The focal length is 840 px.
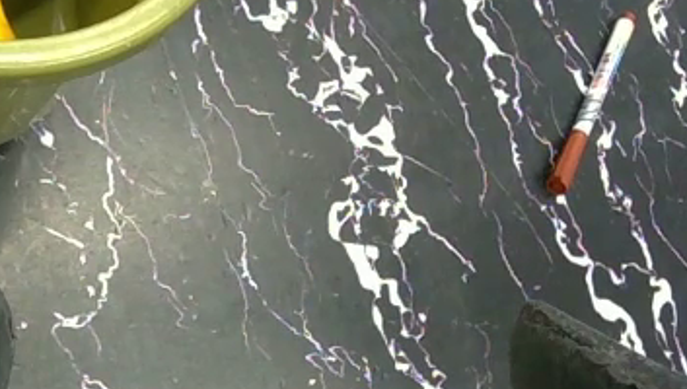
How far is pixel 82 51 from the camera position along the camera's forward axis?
0.665 ft

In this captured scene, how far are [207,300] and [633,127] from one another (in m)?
0.307

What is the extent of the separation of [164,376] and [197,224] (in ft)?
0.232

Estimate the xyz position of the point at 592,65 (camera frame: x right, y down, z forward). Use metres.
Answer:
(0.153, -0.080, 0.539)

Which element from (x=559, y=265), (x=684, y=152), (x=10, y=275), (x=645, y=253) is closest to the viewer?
(x=10, y=275)

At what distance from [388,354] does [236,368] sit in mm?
82

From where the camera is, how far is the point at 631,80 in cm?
55.4

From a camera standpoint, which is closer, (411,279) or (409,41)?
(411,279)

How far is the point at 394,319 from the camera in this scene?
0.429 metres

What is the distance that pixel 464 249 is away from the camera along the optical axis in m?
0.460

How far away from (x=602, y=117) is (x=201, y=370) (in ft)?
0.988

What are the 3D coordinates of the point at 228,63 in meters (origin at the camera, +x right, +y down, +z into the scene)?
(-0.057, -0.065, 0.413)

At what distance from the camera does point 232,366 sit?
0.381 m

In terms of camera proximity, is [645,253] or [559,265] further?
[645,253]

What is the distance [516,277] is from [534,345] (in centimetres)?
34.5

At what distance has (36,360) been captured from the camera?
0.338 m

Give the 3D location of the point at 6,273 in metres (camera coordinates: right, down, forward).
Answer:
(-0.141, 0.033, 0.340)

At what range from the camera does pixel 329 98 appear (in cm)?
43.8

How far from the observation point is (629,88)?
0.551 m

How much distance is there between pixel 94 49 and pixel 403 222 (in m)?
0.262

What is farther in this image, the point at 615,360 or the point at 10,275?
the point at 10,275

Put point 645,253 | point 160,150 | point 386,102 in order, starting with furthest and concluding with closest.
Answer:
point 645,253, point 386,102, point 160,150

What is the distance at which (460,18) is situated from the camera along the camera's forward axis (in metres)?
0.493
